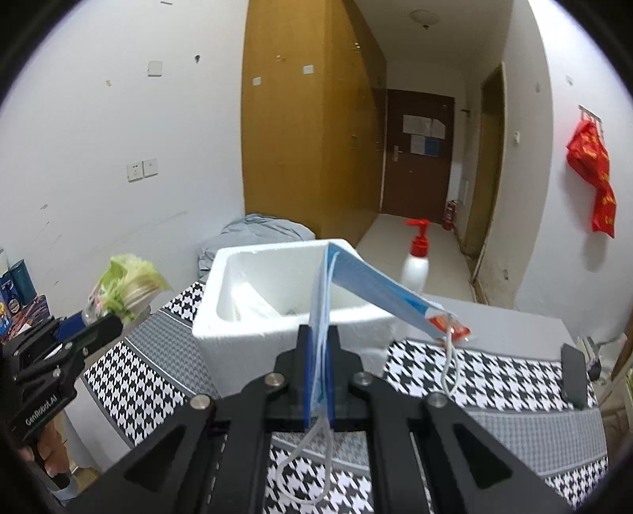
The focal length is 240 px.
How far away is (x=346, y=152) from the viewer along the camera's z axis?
1.686 metres

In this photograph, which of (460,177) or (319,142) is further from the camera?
(460,177)

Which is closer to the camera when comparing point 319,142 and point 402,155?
point 319,142

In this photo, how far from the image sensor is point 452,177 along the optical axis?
10.092 ft

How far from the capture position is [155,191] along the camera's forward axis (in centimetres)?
95.3

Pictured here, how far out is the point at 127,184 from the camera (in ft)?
2.612

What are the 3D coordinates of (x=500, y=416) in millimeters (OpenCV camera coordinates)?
(263, 211, 223)

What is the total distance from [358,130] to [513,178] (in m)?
1.357

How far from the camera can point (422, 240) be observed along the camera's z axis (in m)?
0.323

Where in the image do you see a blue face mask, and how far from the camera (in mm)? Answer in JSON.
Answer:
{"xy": [368, 284], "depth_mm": 165}

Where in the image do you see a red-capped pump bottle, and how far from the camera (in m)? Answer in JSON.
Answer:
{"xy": [415, 257], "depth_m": 0.331}

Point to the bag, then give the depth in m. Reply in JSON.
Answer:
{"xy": [127, 286], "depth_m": 0.131}

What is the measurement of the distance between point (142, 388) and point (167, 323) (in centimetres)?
15.9

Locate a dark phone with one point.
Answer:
(574, 376)

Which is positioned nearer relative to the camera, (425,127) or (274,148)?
(274,148)

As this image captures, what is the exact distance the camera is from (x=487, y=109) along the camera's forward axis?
1628mm

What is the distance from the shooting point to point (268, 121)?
4.255 feet

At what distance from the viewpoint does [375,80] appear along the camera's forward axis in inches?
83.07

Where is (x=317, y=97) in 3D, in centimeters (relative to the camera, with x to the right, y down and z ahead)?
(0.5, -97.6, 112.4)

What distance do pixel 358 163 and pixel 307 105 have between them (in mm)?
997

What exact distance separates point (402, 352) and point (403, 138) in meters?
3.670

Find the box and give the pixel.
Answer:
(245, 316)
